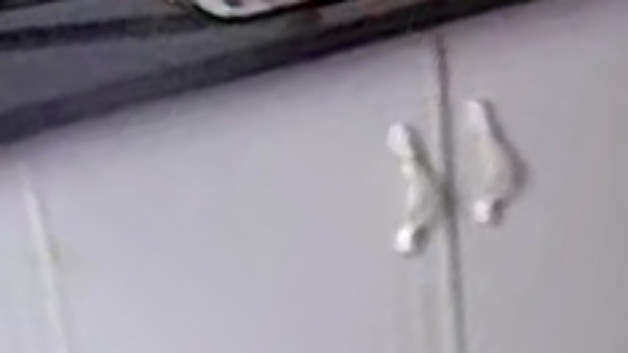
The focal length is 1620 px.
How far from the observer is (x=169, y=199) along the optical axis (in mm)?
1379

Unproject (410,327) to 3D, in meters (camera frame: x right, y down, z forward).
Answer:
(0.089, 0.140, 1.512)

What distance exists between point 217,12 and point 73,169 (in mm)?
177

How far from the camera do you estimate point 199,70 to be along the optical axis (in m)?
1.32

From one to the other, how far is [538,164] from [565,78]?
84 millimetres

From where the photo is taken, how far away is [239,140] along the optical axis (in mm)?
1372

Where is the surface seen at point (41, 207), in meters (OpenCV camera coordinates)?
(-0.227, 0.026, 1.339)

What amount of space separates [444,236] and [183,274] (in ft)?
0.79

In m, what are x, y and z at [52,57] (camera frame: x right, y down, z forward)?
(-0.218, -0.099, 1.339)

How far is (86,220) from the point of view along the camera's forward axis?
1.36 meters

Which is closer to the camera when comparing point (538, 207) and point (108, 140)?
point (108, 140)

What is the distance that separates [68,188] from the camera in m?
1.34

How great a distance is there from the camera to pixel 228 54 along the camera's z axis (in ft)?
4.35

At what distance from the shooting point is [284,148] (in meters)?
1.38

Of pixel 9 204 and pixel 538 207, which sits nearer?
pixel 9 204

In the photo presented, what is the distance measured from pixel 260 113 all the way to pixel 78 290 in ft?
0.72

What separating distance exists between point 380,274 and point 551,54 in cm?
25.0

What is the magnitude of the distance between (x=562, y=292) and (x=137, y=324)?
0.41 meters

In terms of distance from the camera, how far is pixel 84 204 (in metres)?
1.35

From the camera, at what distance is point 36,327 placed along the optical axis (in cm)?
139.5
